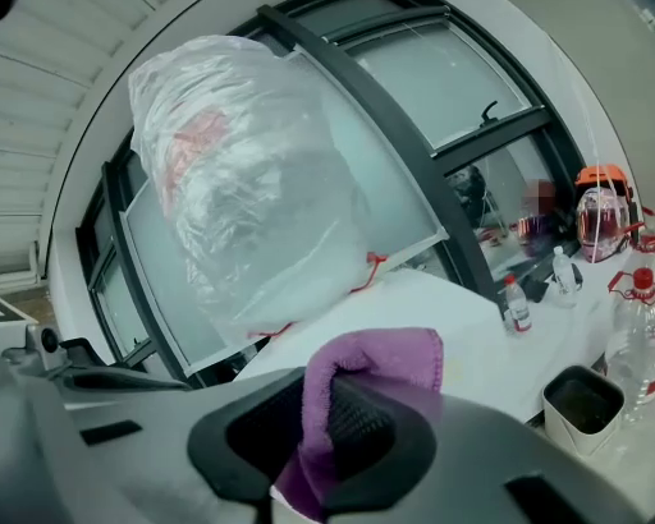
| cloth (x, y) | (x=403, y=354) |
